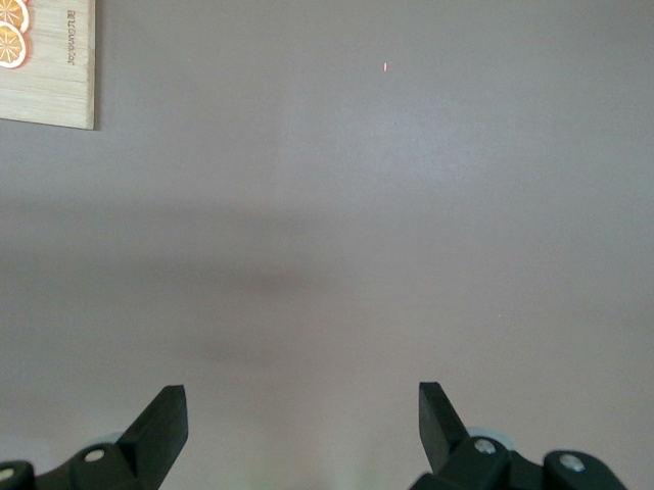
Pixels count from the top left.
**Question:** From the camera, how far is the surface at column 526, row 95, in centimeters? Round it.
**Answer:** 56 centimeters

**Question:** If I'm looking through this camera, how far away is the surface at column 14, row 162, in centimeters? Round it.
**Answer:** 59 centimeters

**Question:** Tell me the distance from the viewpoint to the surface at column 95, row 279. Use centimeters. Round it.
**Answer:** 62 centimeters

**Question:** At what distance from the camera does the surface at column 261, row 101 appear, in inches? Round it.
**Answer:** 22 inches

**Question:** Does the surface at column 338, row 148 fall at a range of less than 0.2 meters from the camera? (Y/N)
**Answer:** N

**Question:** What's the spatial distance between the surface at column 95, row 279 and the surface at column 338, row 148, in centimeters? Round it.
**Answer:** 43 centimeters

